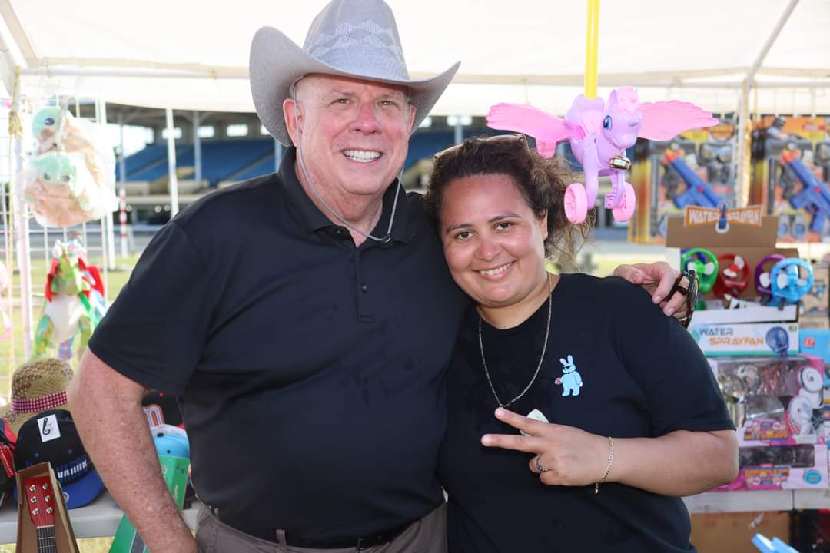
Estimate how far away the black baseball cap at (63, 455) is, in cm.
200.8
